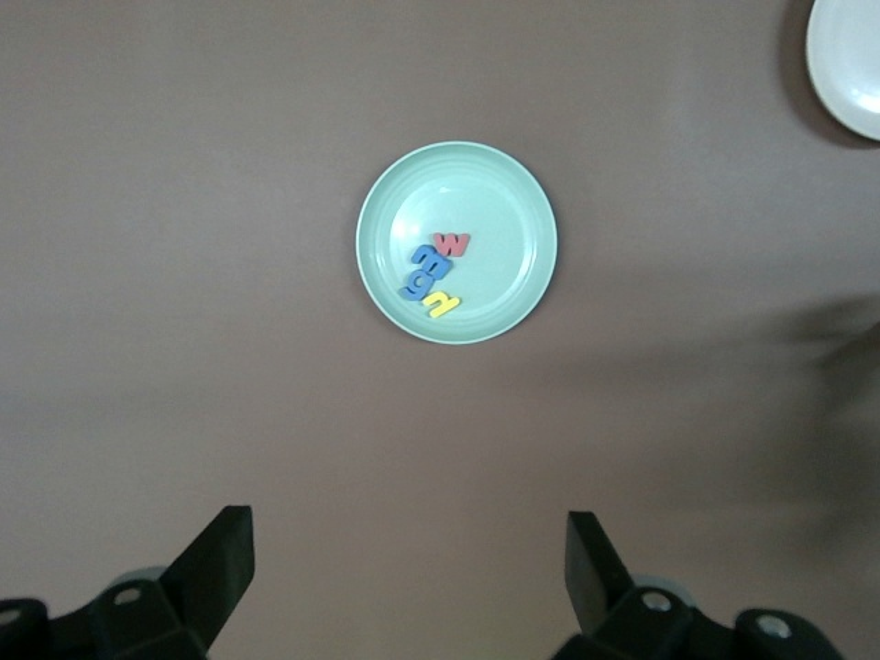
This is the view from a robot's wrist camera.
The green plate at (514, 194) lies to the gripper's right.
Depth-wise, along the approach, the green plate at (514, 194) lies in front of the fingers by 384 millimeters.
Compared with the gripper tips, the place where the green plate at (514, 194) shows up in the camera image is higher.
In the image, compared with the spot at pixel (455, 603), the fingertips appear higher.
